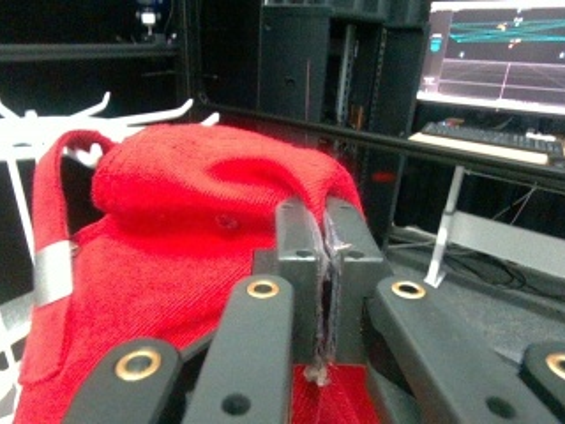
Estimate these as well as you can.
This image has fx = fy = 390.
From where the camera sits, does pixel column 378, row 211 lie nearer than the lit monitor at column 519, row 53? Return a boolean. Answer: False
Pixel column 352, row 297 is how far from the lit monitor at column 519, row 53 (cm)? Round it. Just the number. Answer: 158
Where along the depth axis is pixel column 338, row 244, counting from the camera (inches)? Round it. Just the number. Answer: 3
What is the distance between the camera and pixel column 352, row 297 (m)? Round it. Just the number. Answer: 0.08
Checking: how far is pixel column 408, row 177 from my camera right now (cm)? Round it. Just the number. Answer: 220
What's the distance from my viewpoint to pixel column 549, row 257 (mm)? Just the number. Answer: 1513
